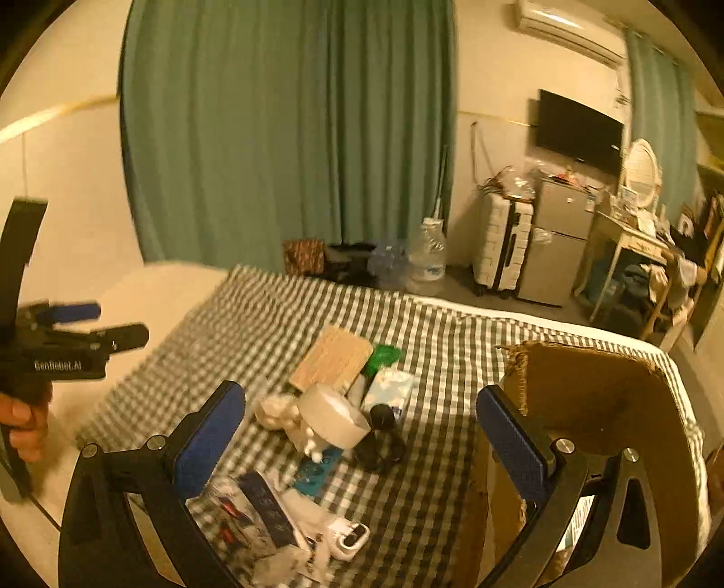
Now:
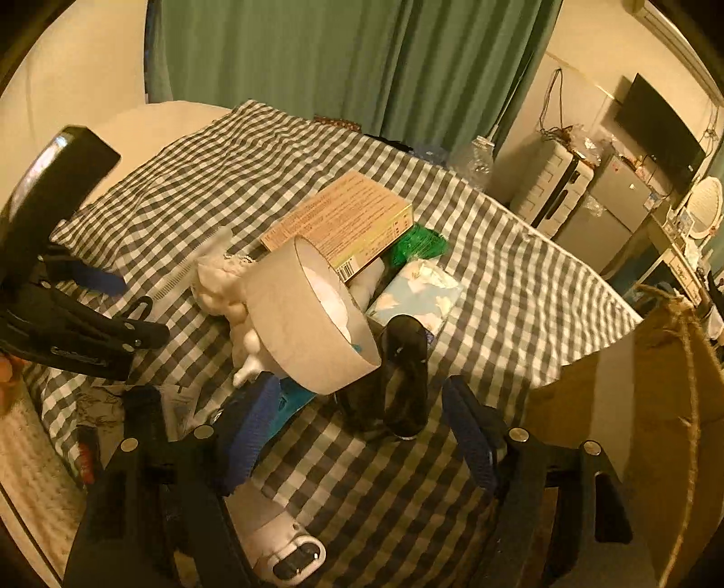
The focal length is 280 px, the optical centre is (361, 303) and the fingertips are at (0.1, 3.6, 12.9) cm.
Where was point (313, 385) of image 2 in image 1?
[342, 445]
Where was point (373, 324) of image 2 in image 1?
[364, 413]
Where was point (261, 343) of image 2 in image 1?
[314, 431]
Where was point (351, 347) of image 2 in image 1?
[355, 426]
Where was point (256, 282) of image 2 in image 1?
[304, 407]
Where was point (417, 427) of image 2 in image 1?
[405, 460]
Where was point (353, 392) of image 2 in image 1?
[364, 451]
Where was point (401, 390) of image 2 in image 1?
[391, 444]
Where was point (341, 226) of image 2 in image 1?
[334, 364]
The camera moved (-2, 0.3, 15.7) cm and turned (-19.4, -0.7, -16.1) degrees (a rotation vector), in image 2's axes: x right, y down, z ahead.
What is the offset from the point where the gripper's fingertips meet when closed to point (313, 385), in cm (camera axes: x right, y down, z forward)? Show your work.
Same point in image 1: (342, 445)
Lens distortion: too large to triangulate
Depth by eye ≈ 11.6 cm
Right of the camera ≈ -2.1 cm
Down from the camera ≈ 3.6 cm
Offset = (right, down, depth) - fingertips = (-2.1, 3.6, 11.6) - (0.1, 3.6, 12.9) = (-2.2, 0.0, -1.3) cm
Would closing now pinch that exact spot? maybe
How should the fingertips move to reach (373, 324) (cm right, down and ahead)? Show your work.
Same point in image 1: (364, 413)
Lens distortion: too large to triangulate
Depth by eye ≈ 19.3 cm
Right of the camera = (x - centre x) * depth / focal length = (373 - 361) * 19.3 / 280 = 0.8 cm
Down from the camera = (y - centre y) * depth / focal length = (324 - 303) * 19.3 / 280 = 1.4 cm
Offset = (right, down, depth) - fingertips = (0.8, 1.4, 19.3) - (0.1, 3.6, 12.9) = (0.7, -2.2, 6.4) cm
Would closing now pinch that exact spot? no
